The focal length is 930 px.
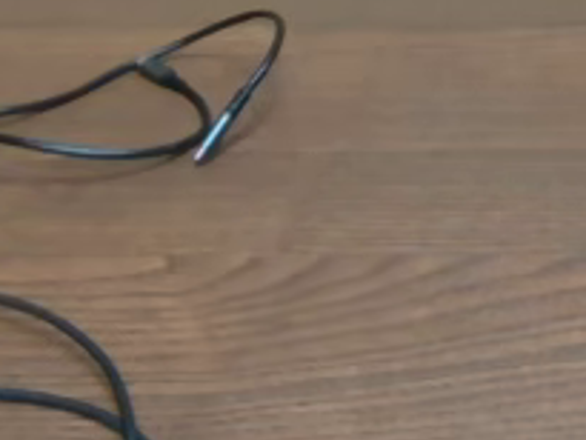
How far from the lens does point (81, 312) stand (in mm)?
386

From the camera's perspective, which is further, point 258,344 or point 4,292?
point 4,292

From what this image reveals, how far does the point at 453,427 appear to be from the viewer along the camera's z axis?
0.322m

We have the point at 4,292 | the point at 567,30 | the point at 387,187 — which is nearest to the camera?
the point at 4,292

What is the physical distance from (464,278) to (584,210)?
0.260 feet

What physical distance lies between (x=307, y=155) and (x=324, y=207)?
50mm

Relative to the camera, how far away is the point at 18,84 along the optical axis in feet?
1.844

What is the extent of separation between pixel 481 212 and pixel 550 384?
0.112m

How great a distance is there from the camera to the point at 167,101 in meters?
0.535

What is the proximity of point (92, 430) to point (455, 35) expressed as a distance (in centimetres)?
36.6

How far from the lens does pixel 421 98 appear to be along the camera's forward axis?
523 mm

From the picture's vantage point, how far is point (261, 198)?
448 millimetres

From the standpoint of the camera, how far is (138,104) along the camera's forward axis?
0.534 metres

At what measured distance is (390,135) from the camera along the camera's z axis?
1.611 ft

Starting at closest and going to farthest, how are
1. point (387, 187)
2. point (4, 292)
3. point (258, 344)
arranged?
1. point (258, 344)
2. point (4, 292)
3. point (387, 187)

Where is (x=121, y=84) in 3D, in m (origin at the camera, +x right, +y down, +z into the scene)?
(-0.098, -0.080, 0.555)

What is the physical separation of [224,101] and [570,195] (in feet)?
0.675

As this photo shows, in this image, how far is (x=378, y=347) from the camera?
0.357 m

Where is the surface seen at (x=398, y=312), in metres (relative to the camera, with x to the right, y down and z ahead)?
(0.043, 0.037, 0.374)

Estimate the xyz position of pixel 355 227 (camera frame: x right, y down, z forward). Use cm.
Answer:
(3.0, 0.3, 42.3)

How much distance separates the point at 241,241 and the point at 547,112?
0.196 metres
